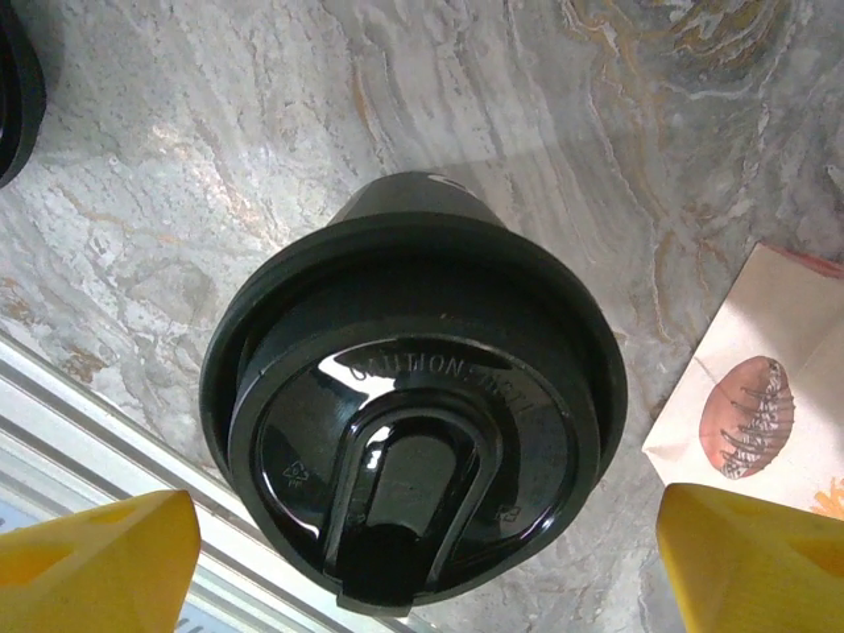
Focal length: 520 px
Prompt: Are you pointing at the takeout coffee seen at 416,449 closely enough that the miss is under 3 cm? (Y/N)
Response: Y

